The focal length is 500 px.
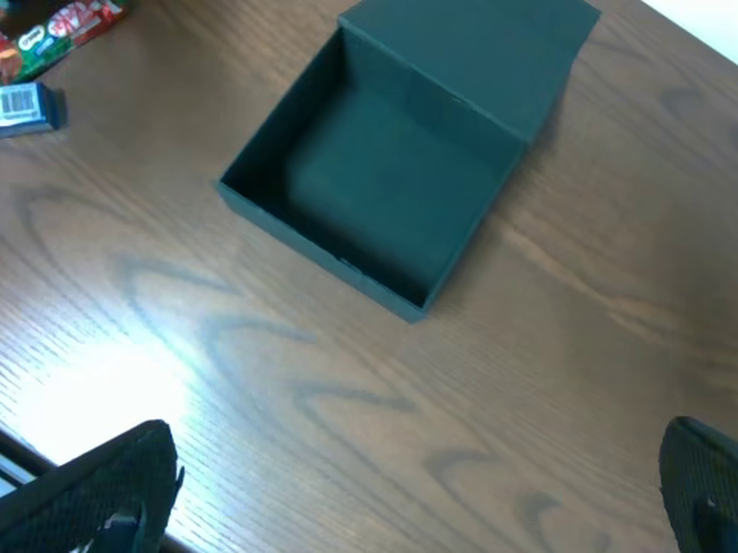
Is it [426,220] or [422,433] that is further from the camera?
[426,220]

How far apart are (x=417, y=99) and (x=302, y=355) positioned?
261 mm

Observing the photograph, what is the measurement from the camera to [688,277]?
49.5cm

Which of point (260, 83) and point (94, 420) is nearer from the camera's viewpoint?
point (94, 420)

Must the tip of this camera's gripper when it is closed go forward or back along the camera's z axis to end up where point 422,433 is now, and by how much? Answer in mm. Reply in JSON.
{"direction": "forward", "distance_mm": 359}

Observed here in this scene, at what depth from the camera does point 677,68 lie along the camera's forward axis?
0.539 metres

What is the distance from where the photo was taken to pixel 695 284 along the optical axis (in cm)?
49.4

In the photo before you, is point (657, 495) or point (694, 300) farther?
point (694, 300)

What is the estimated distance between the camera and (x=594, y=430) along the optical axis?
18.16 inches

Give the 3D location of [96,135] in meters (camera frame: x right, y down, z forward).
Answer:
(-0.254, -0.132, 0.486)

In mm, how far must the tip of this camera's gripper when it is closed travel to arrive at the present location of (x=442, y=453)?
383

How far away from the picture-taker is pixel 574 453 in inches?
17.97

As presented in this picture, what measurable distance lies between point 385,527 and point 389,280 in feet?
0.723

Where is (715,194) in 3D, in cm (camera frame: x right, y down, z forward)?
(38.1, -9.1, 51.4)

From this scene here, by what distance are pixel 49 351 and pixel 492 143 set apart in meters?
0.431

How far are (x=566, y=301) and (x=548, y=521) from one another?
0.206 m

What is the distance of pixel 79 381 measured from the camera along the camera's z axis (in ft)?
1.466

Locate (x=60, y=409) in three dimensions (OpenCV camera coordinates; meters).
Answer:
(-0.259, 0.113, 0.442)

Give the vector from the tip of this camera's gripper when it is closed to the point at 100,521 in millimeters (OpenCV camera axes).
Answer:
(-50, 4, -13)

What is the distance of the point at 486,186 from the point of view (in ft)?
1.625

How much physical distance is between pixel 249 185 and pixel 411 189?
0.500 ft

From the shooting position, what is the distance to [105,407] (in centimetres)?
44.4

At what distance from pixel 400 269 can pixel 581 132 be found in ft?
0.823

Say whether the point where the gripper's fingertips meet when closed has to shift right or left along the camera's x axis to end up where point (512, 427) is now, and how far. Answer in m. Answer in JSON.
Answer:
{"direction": "right", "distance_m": 0.128}

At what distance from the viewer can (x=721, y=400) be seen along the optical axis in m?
0.473
